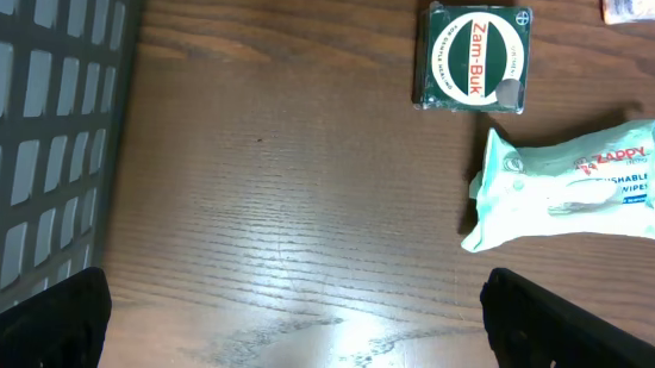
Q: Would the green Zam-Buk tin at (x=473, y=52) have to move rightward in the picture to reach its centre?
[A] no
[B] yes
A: [A]
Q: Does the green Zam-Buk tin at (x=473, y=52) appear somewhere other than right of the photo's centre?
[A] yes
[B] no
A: [B]
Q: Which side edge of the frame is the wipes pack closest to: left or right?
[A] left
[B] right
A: [B]
